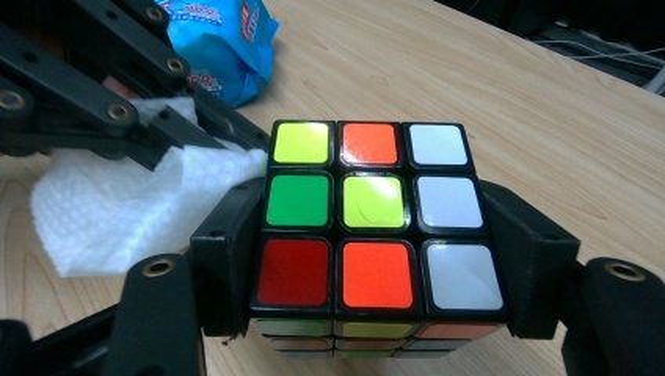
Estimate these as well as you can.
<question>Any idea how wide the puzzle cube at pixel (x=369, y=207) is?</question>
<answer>5.6 centimetres.</answer>
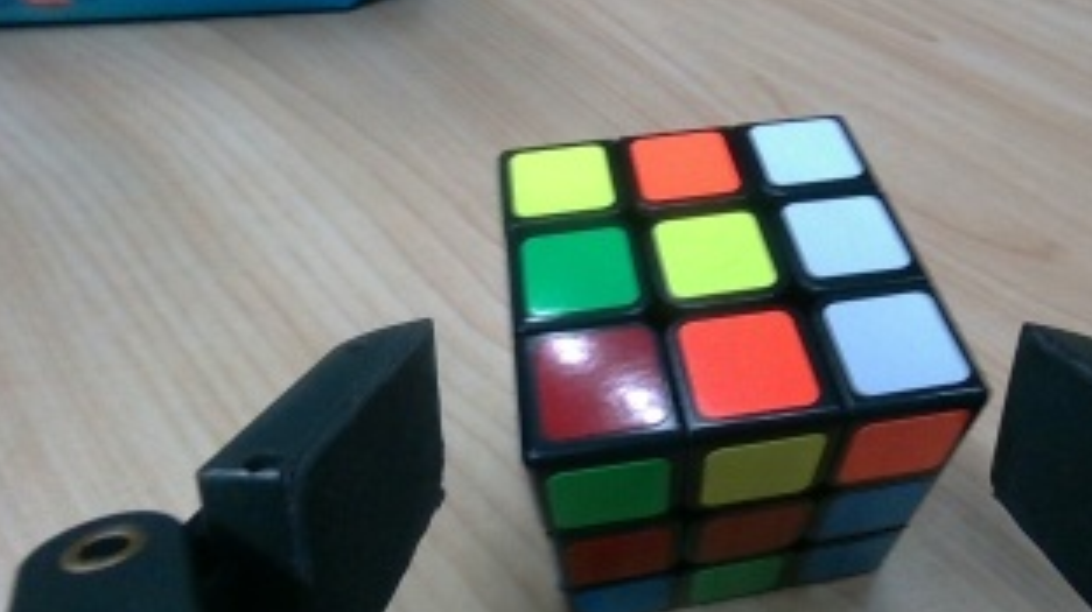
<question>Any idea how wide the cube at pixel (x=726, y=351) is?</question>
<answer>5.1 centimetres.</answer>
